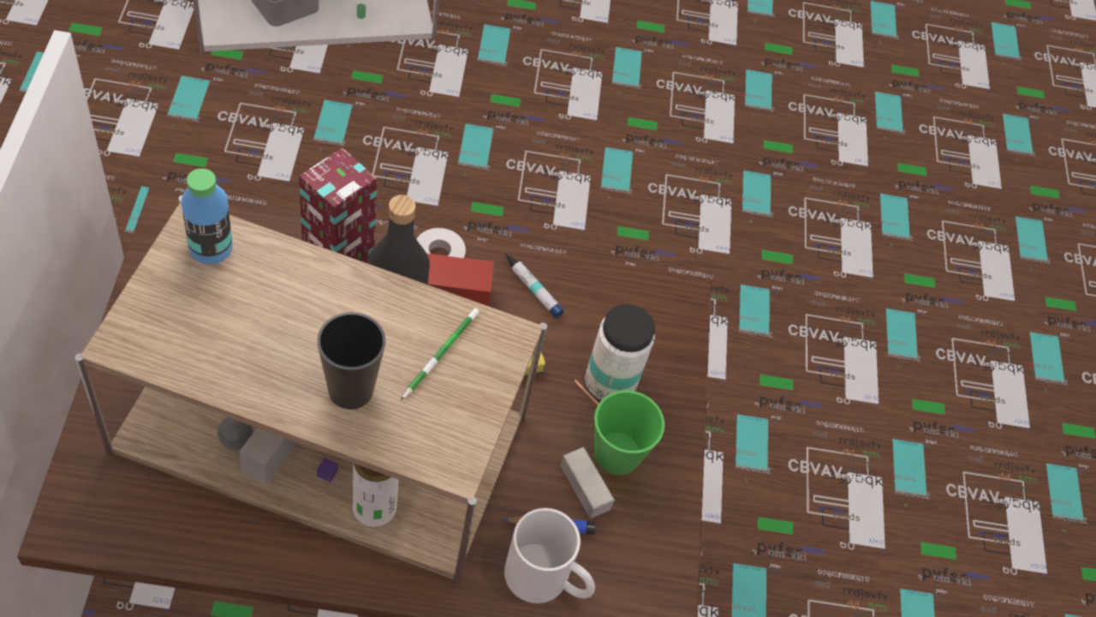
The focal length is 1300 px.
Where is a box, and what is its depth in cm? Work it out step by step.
Position in the image: (339, 206)
Edge pixels: (300, 205), (375, 205)
Apparent span = 375 - 300 = 75 px
Physical span ≈ 9.4 cm
Depth = focal length * physical span / apparent span = 1300 * 9.4 / 75 = 162.9 cm
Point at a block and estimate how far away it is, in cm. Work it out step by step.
Position in the image: (586, 482)
Edge pixels: (570, 452), (604, 512)
Apparent span = sqrt((604 - 570)^2 + (512 - 452)^2) = 69 px
Physical span ≈ 8.7 cm
Depth = focal length * physical span / apparent span = 1300 * 8.7 / 69 = 163.9 cm
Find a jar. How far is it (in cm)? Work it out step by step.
Position in the image: (620, 350)
Edge pixels: (595, 344), (646, 361)
Apparent span = sqrt((646 - 595)^2 + (361 - 344)^2) = 54 px
Physical span ≈ 6.8 cm
Depth = focal length * physical span / apparent span = 1300 * 6.8 / 54 = 163.7 cm
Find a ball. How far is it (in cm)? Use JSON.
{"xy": [234, 434], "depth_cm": 158.1}
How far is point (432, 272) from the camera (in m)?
1.742
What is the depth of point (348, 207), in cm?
162.7
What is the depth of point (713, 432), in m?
2.431
